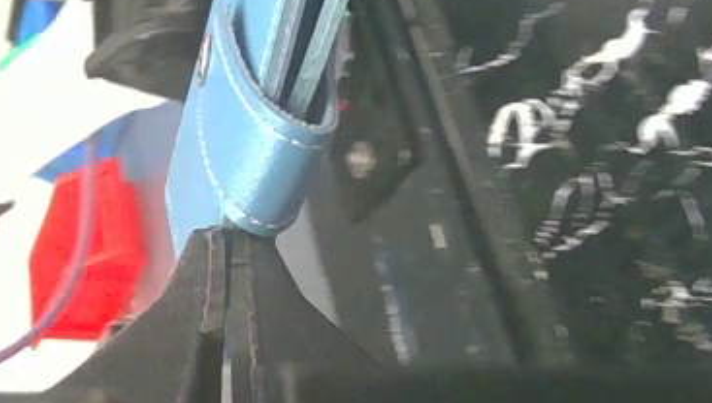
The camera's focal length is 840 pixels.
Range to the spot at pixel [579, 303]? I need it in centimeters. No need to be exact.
33 cm, roughly.

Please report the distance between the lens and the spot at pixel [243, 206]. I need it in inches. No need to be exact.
5 in.

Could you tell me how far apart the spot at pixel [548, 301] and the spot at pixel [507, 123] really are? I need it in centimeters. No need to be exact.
Roughly 8 cm in a straight line.

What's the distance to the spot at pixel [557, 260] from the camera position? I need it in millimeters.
That's 337 mm.

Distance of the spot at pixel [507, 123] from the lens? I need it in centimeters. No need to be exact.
Roughly 36 cm.

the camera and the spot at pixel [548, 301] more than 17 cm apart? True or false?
true

